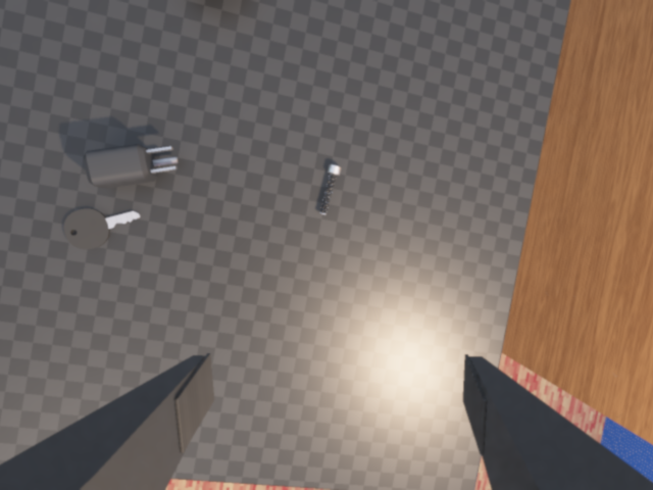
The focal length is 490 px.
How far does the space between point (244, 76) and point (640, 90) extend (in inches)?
27.87

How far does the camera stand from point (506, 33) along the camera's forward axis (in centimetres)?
36.7

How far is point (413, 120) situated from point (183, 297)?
8.34 inches

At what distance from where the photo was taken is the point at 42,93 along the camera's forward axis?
1.092 feet

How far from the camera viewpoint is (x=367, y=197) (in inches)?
14.30

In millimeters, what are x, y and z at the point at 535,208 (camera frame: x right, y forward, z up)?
(445, 1003, 77)

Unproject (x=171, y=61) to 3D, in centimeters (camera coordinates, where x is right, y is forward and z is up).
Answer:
(-10.4, 34.1, 12.4)

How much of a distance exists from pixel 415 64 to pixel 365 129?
62mm

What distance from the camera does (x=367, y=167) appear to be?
1.187ft

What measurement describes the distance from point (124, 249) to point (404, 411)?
239mm

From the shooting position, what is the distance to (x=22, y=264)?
1.113 feet

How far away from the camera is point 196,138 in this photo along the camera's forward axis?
0.346 m

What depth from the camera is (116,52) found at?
0.336 metres

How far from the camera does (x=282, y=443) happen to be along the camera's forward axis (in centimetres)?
36.9
